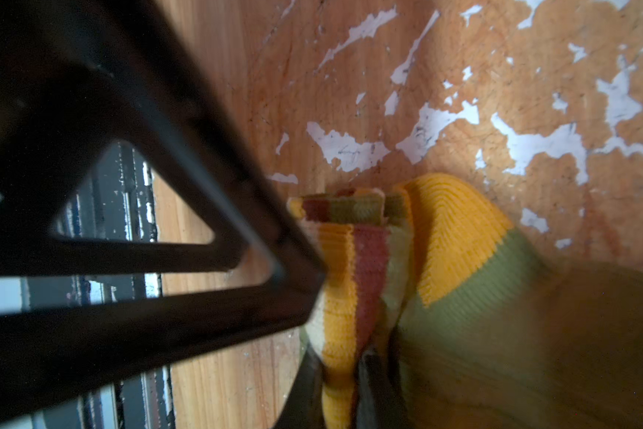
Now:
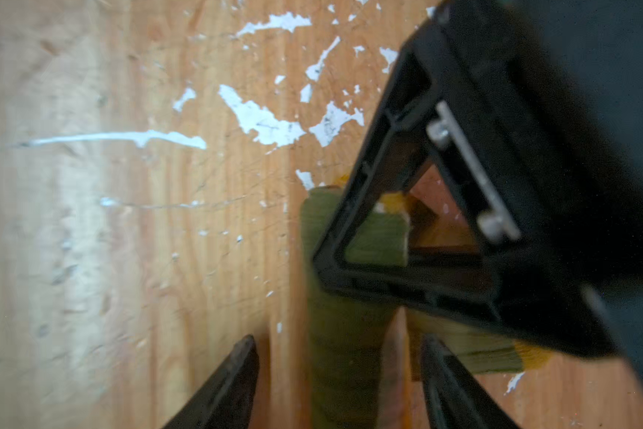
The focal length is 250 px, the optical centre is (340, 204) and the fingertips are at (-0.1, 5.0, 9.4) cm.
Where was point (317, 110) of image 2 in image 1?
[406, 120]
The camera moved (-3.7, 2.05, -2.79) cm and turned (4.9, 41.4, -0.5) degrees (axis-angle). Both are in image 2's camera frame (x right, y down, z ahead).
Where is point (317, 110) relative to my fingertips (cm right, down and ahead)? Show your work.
In image 1: (406, 120)
Lens distortion: small
With the camera's turn undone = (406, 120) rotated by (-4.9, -41.4, 0.5) degrees = (216, 138)
Disparity in x = 216 - 317 = -101 px
Pixels from centre = 216 - 340 = -124 px
Depth = (focal length * move right - pixels from centre * move ahead) / disparity = (250 * (-3.7) - (-124) * (-2.79)) / (-101) = (-925 - 345.96) / (-101) = -1270.96 / (-101) = 12.6 cm
Right of the camera ~ -1.2 cm
Down from the camera ~ -4.4 cm
From the fingertips = (right, down, depth) - fingertips = (-1.2, -4.4, 12.6) - (-0.1, 5.0, 9.4) = (-1.1, -9.4, 3.2) cm
Is that point where the fingertips would close? no
